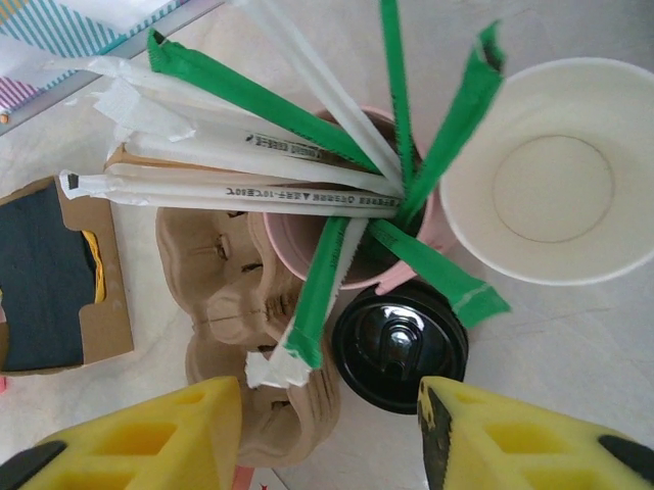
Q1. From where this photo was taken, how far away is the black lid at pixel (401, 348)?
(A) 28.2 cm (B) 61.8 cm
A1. A

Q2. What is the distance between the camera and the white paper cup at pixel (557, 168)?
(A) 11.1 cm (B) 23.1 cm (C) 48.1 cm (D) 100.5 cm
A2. B

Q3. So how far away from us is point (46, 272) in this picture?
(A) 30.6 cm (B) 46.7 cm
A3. B

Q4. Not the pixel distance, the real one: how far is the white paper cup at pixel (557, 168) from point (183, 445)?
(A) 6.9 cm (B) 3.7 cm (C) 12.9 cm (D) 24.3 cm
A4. D

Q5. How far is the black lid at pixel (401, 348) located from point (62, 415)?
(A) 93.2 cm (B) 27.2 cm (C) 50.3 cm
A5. C

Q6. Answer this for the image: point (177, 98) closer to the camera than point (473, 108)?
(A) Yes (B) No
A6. B

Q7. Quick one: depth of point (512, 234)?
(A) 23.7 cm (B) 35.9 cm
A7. A

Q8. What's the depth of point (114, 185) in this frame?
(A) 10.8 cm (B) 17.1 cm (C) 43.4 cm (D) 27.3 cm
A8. B

